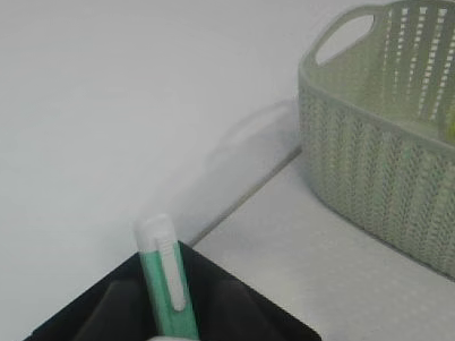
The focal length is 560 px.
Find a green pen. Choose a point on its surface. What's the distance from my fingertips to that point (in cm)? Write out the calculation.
Where the fingertips would meet: pixel (177, 322), depth ≈ 12.0 cm
Green pen: pixel (159, 248), depth ≈ 20.4 cm
Ahead = object depth - fingertip depth = 20.4 - 12.0 = 8.4 cm
Right of the fingertips ≈ -0.5 cm
Down from the fingertips ≈ -0.5 cm
Distance = √(ahead² + right² + down²) = √(8.4² + (-0.5)² + (-0.5)²) = 8.4 cm
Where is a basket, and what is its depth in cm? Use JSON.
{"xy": [445, 205], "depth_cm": 27.7}
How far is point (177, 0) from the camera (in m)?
0.62
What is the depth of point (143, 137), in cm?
43.7
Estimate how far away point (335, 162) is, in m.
0.32
